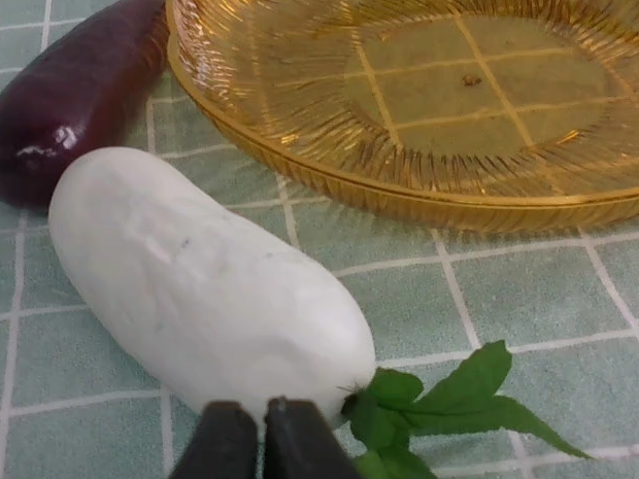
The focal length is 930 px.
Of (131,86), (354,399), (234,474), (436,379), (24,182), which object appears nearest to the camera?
(234,474)

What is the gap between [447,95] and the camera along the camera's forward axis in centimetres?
38.5

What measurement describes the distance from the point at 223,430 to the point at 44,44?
1.181ft

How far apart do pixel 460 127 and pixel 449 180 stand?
0.035 meters

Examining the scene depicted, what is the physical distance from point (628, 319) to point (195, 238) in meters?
0.137

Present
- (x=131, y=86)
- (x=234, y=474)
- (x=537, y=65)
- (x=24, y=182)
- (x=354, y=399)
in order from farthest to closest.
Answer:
(x=537, y=65) > (x=131, y=86) > (x=24, y=182) > (x=354, y=399) > (x=234, y=474)

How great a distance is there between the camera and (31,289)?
30.4 cm

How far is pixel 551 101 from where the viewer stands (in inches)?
14.91

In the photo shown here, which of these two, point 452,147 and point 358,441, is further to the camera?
point 452,147

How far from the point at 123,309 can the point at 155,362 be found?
0.054ft

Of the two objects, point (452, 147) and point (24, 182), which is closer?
point (24, 182)

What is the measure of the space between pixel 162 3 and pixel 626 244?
20.4 centimetres

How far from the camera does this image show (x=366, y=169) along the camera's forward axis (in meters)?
0.347

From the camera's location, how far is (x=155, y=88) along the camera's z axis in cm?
39.0

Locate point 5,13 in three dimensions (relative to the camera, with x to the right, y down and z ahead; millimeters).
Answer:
(-154, -111, 448)

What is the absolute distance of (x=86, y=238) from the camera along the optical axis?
257 millimetres

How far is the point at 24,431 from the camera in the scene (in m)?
0.262

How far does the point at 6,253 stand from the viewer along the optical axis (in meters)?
0.317

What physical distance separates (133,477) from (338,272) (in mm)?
97

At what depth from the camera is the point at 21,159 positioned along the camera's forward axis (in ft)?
0.997

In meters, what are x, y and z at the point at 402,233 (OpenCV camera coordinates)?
(0.028, -0.002, 0.322)

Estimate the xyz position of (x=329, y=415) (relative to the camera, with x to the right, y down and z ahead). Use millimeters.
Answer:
(2, 43, 229)

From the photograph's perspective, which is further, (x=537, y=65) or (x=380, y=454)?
(x=537, y=65)
